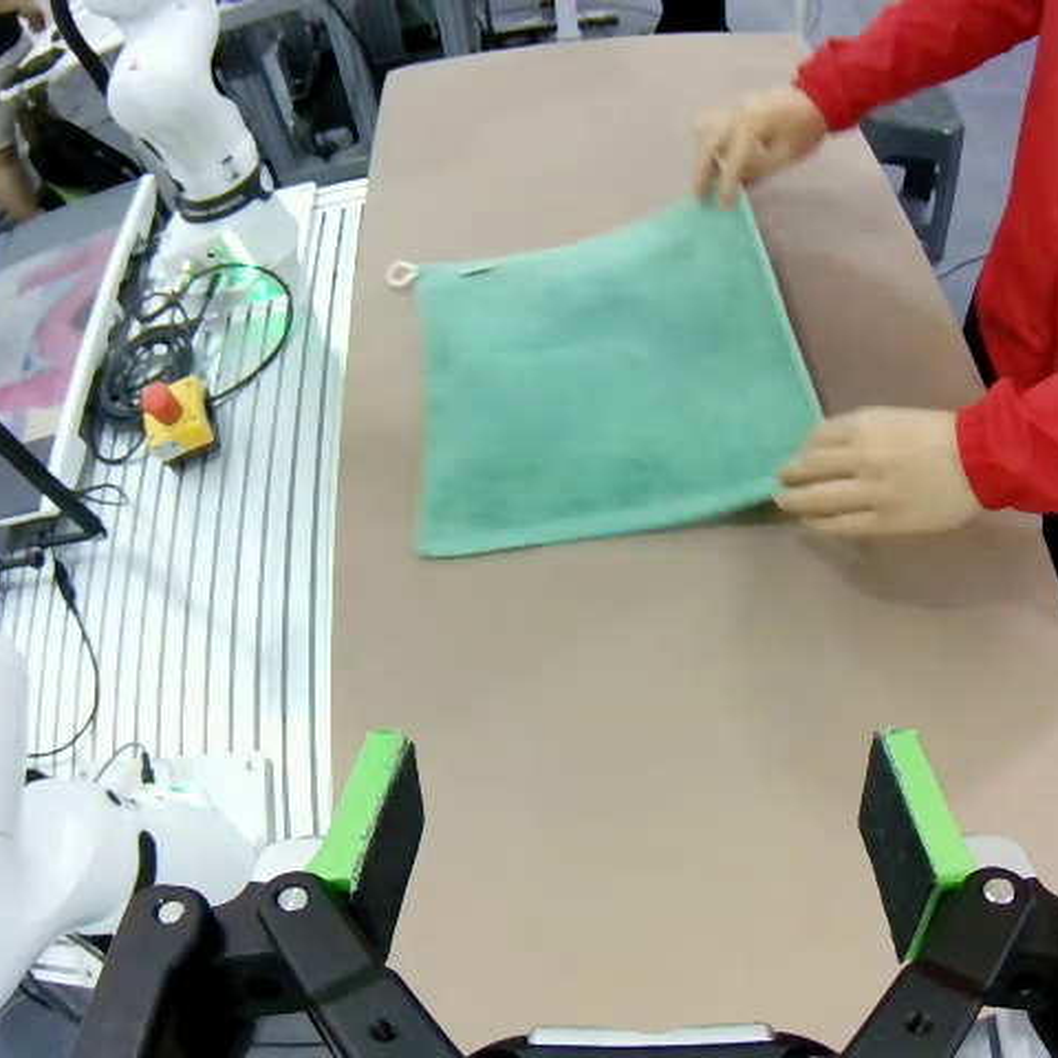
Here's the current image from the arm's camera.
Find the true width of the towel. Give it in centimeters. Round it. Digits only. 35
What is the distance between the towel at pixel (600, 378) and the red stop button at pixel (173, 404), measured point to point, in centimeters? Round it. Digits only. 49
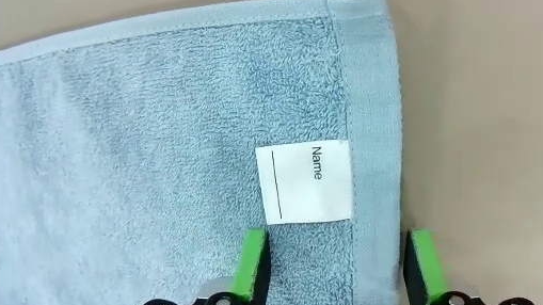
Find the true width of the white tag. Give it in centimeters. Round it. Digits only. 3
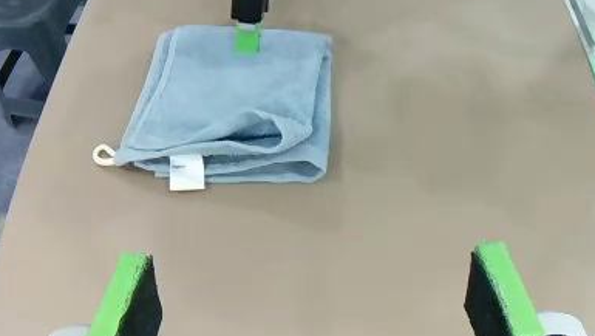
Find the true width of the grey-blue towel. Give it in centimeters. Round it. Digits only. 19
